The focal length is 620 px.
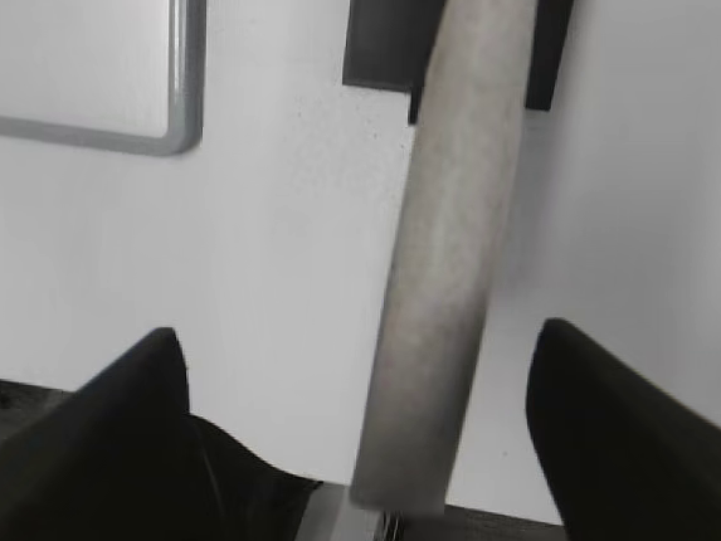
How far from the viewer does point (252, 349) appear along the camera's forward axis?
282 millimetres

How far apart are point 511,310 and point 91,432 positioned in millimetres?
204

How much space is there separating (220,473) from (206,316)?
0.744 ft

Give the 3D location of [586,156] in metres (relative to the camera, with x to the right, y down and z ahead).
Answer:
(0.087, -0.044, 0.235)

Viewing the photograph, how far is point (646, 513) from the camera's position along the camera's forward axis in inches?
3.12

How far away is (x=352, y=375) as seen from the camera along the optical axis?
28.1 cm

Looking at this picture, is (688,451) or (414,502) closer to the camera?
(688,451)

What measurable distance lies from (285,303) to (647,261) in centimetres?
15.1

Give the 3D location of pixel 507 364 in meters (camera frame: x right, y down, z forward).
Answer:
(0.064, 0.041, 0.271)

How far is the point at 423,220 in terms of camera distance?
0.311ft

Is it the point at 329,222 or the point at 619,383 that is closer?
the point at 619,383

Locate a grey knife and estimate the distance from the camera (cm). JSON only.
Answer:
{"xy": [458, 256], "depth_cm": 9.5}

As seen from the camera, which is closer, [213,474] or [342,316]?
[342,316]

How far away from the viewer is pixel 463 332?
0.326 ft

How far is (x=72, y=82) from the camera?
0.24 meters

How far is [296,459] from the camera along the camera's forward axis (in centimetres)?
30.1

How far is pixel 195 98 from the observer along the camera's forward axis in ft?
0.79

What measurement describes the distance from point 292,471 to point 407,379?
8.66 inches
